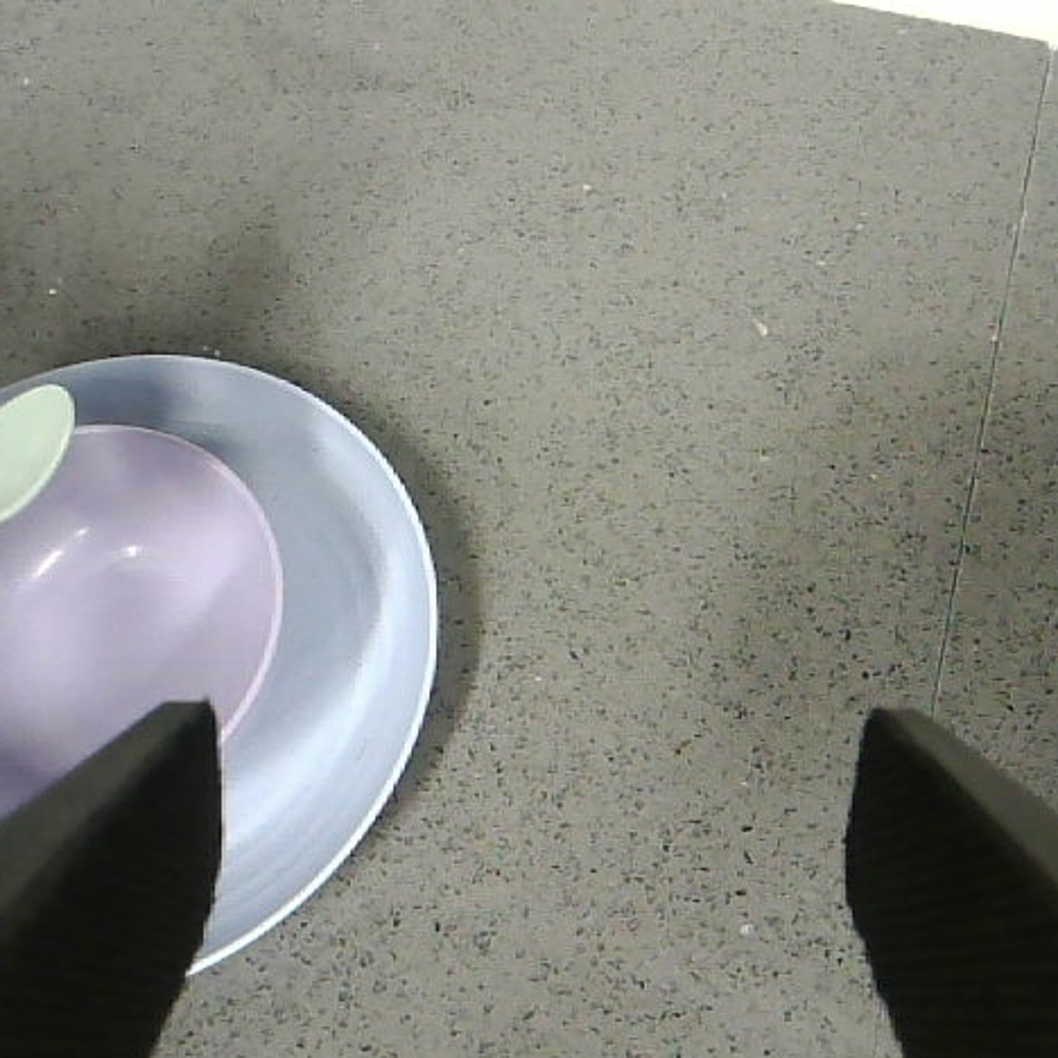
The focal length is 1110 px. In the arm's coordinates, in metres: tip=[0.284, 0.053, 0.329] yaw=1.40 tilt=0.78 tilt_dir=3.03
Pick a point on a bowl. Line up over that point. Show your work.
Bowl: at (28, 634)
Spot straight below the gripper: (575, 922)
Offset right in the picture ≈ -0.195 m
Offset up in the picture ≈ 0.095 m
Picture right, in the arm's axes = (cos(yaw), sin(yaw)) = (cos(1.40), sin(1.40)) = (0.170, 0.985)
Picture up, in the arm's axes = (-sin(yaw), cos(yaw)) = (-0.985, 0.170)
Move = offset right × picture right + offset up × picture up = -0.195 × (0.170, 0.985) + 0.095 × (-0.985, 0.170) = (-0.127, -0.176) m
Target = tip + move = (0.284, 0.053) + (-0.127, -0.176) = (0.157, -0.123) m
Length of the move = √((-0.127)² + (-0.176)²) = 0.217 m
Lined up already (within 0.02 m)? 0.217 ≥ 0.02, so no
